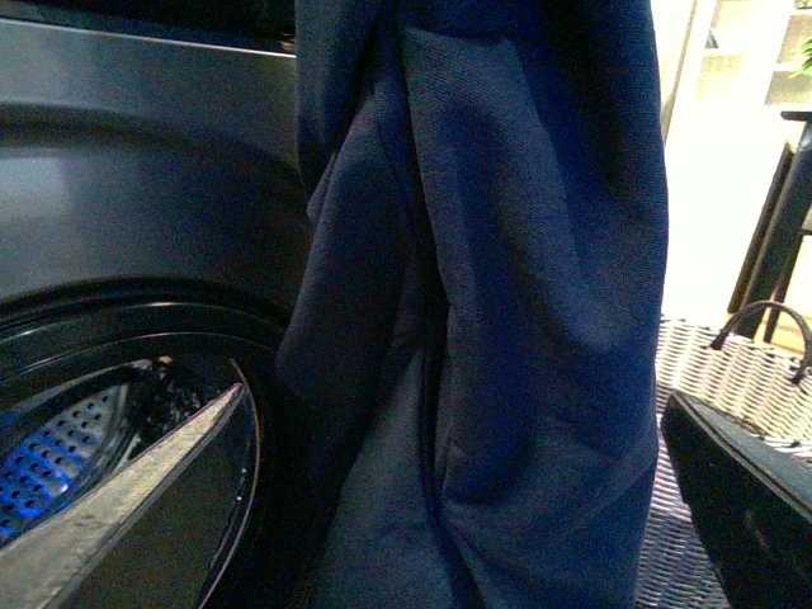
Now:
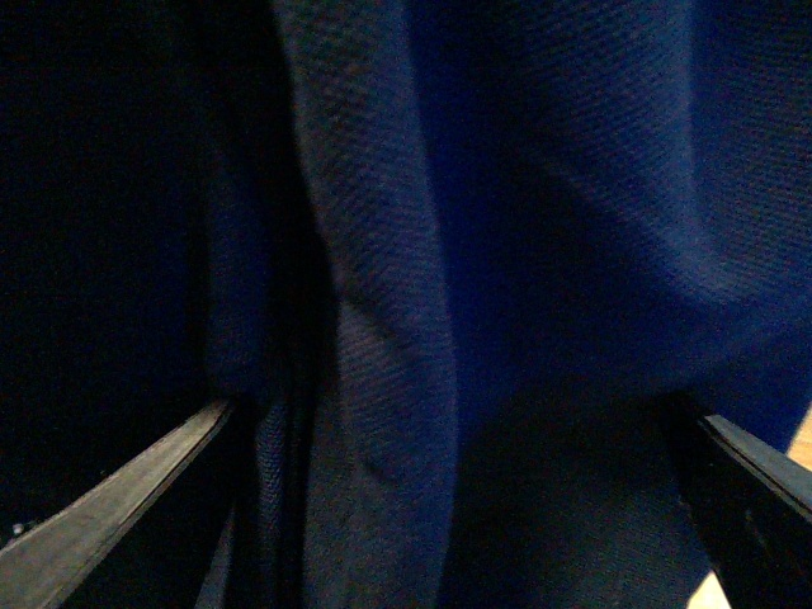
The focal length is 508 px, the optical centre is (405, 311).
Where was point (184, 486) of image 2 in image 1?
on the gripper
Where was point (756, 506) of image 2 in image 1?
on the gripper
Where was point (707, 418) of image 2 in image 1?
on the gripper
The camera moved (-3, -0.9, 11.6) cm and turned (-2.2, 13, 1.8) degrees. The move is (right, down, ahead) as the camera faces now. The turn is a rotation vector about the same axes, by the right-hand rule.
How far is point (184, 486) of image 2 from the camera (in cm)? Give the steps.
Match in image 1: it moves with the camera, so can't triangulate
Estimated depth ≈ 7.4 cm
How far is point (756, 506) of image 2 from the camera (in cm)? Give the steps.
Match in image 1: it moves with the camera, so can't triangulate
Estimated depth ≈ 7.6 cm
